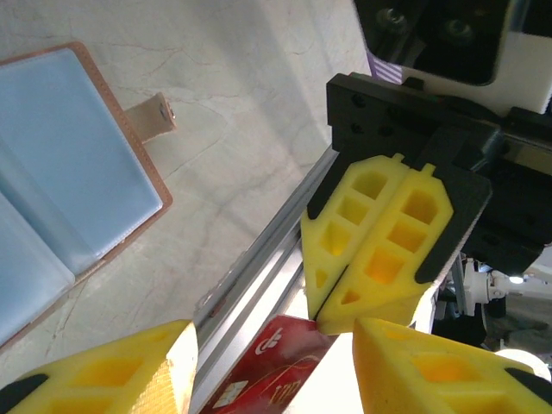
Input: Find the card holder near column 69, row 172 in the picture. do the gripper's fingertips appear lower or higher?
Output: In the picture, the gripper's fingertips appear lower than the card holder near column 69, row 172.
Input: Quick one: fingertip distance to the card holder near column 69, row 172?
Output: About 0.134 m from the card holder.
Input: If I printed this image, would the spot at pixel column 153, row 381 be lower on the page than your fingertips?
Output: Yes.
